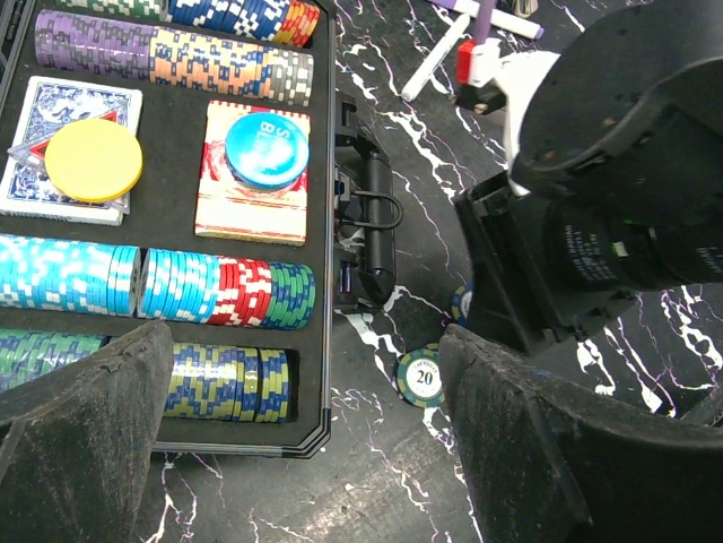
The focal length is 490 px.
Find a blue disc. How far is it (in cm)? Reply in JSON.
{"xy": [266, 141], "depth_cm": 28.8}
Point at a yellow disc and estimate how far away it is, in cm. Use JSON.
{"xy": [93, 153], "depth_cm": 26.6}
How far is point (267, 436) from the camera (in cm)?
26.2
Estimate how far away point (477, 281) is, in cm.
29.8
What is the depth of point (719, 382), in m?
0.395
